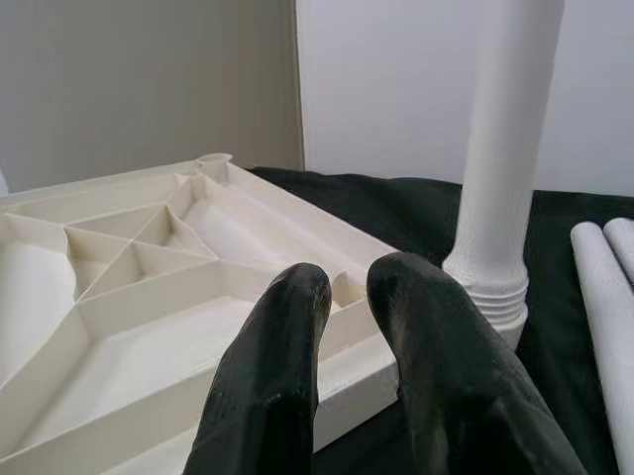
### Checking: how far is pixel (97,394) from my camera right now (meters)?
about 0.190 m

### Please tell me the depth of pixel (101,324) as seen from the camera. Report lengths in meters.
about 0.226 m

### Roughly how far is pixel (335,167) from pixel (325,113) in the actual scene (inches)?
about 3.4 in

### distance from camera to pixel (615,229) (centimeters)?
about 33.5 cm

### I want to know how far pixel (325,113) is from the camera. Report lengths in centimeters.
about 63.6 cm

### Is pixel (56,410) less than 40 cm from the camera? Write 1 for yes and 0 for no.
1

